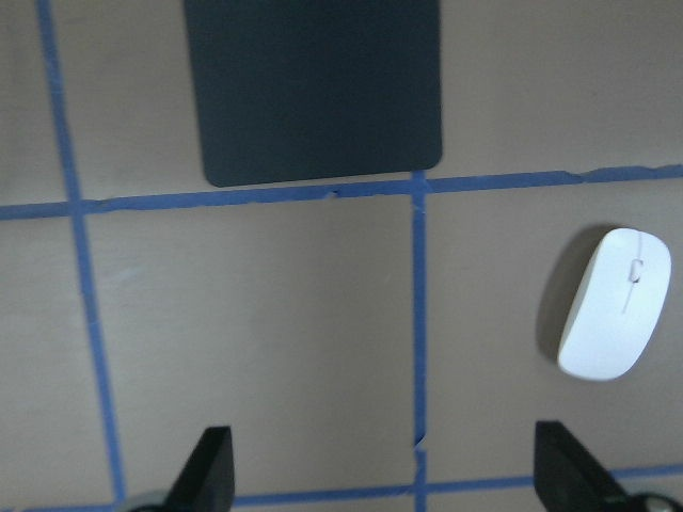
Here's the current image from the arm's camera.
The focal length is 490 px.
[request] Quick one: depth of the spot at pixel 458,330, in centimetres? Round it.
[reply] 37 cm
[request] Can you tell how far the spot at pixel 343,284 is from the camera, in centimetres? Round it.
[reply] 36 cm
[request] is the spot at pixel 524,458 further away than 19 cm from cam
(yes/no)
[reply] yes
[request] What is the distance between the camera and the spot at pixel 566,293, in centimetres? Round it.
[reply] 36 cm
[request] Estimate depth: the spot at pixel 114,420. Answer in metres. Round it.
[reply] 0.38 m
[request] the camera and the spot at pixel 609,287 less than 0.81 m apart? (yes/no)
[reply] yes
